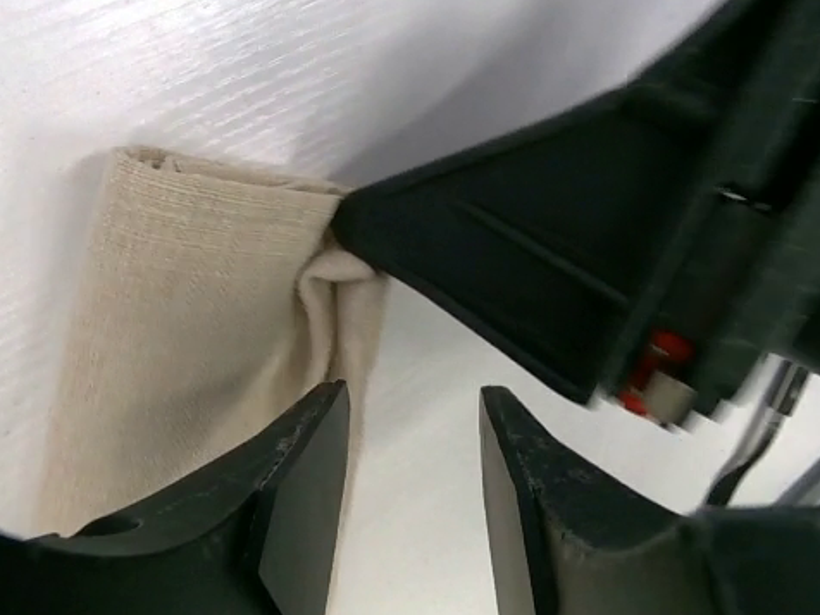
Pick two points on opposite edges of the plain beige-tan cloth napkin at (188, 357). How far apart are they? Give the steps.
True size: about 7.9 cm
Edges: (69, 335), (362, 391)
Size in pixels = sqrt((362 - 69)^2 + (391 - 335)^2) = 298 px
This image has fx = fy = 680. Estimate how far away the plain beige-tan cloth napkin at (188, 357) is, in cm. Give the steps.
Distance from the camera = focal length * true size / size in pixels = 680 * 7.9 / 298 = 18.0 cm
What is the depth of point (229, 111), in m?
0.17
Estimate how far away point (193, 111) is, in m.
0.16
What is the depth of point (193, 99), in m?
0.16
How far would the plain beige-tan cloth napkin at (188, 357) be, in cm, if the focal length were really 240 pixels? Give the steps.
Distance from the camera = focal length * true size / size in pixels = 240 * 7.9 / 298 = 6.4 cm
